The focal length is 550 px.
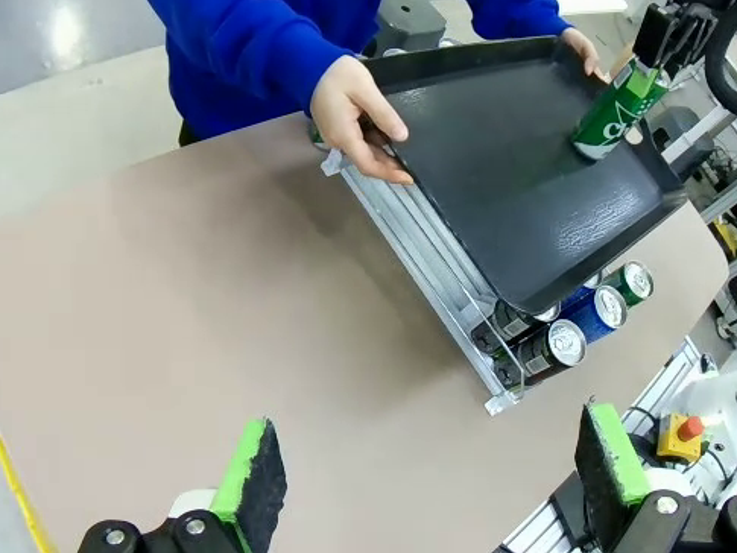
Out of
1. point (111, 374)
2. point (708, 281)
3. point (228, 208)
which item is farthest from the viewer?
point (708, 281)

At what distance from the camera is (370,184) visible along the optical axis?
70.3cm

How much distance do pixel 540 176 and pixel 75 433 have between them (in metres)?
0.54

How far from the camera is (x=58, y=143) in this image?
1.51m

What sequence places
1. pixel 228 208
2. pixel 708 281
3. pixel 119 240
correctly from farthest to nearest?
pixel 708 281
pixel 228 208
pixel 119 240

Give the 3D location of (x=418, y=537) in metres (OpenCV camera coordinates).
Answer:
(0.051, 0.277, 0.540)

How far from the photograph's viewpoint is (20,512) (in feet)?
3.52

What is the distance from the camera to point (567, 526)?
756 millimetres

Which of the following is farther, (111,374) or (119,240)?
(119,240)

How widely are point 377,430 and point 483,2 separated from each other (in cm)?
59.4

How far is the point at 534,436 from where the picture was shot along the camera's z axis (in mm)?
639

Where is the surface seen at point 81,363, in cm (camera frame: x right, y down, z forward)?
(-28.6, 8.7, 49.3)

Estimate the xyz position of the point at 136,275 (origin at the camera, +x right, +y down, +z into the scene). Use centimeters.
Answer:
(-24.7, 0.0, 55.1)

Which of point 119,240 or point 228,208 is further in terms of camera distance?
point 228,208

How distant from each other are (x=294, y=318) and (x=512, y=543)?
1.529ft

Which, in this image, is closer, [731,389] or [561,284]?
[561,284]

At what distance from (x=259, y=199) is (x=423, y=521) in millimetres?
410

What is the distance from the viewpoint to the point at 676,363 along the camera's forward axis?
0.99 metres

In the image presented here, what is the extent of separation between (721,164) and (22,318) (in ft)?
10.66

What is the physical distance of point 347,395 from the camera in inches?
22.88

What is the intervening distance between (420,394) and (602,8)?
1224mm

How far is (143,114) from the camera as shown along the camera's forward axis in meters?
1.66

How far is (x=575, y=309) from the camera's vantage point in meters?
0.60
